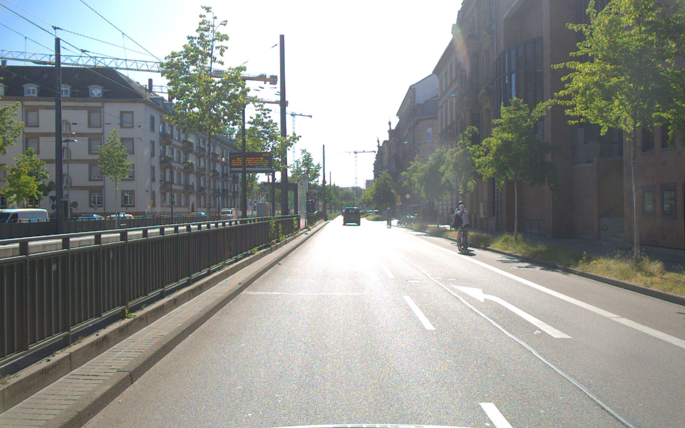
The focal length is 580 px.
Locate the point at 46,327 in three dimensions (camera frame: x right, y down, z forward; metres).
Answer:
(-2.47, 0.92, 4.72)

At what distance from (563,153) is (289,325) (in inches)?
904

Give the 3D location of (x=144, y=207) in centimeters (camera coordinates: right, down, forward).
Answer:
(-2588, -40, 7310)

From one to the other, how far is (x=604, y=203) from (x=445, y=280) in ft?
42.6

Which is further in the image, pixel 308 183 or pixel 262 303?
pixel 308 183

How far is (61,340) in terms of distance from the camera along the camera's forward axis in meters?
4.88

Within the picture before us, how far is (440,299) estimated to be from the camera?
1029cm

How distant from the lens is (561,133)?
28.2 metres

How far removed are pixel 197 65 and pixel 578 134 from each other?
1998cm

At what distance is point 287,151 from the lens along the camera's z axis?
25761 millimetres

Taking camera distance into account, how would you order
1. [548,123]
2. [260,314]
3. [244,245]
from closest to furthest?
1. [260,314]
2. [244,245]
3. [548,123]

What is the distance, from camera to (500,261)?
17964 millimetres

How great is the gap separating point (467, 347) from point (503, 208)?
32.1 meters

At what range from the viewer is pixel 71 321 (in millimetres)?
5097

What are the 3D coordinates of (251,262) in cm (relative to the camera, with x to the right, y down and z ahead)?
(-247, 127, 1467)

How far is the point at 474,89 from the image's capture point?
42.4m

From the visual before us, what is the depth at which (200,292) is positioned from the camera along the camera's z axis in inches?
372

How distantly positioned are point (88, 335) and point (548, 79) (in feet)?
89.3

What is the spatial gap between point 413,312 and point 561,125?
2213 cm

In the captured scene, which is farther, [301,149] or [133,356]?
[301,149]

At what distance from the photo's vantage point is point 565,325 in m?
8.13

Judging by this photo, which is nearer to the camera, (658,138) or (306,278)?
(306,278)

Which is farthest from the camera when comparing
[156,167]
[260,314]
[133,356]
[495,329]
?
[156,167]
